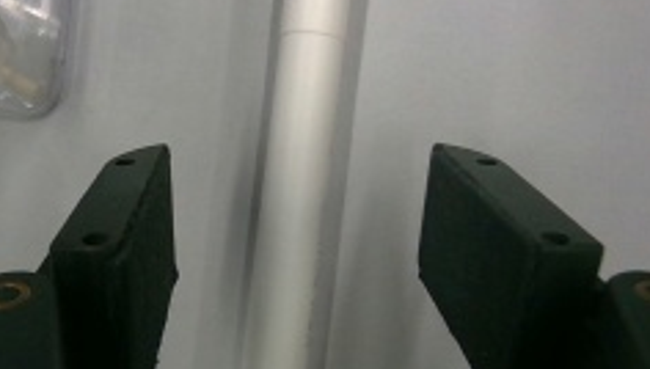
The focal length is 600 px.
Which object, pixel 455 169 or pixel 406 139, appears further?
pixel 406 139

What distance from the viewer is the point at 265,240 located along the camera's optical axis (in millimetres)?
117

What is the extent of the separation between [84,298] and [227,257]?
0.184 ft

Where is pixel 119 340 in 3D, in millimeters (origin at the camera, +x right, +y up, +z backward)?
(-25, -19, -70)

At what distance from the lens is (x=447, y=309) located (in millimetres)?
98

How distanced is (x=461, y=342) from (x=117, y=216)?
0.181 feet

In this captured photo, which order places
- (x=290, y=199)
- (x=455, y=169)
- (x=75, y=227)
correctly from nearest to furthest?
1. (x=75, y=227)
2. (x=455, y=169)
3. (x=290, y=199)

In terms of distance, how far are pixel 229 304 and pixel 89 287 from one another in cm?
5.8

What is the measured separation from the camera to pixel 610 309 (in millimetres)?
74

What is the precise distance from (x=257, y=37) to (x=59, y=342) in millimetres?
81

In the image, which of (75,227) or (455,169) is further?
(455,169)

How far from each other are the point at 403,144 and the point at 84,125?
67 mm

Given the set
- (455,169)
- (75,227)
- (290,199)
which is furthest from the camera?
(290,199)

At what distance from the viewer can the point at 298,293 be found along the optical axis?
0.118m

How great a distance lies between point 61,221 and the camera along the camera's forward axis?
4.88 inches

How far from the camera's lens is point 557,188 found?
0.126m

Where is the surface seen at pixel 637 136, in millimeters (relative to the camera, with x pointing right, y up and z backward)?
(61, 9, -126)

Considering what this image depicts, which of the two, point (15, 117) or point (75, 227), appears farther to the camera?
point (15, 117)

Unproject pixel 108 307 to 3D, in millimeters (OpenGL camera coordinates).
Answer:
(-26, -15, -69)

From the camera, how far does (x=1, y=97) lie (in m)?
0.124

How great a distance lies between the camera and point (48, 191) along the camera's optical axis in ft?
0.406

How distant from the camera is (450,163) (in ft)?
0.316

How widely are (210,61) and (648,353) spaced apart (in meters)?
0.094
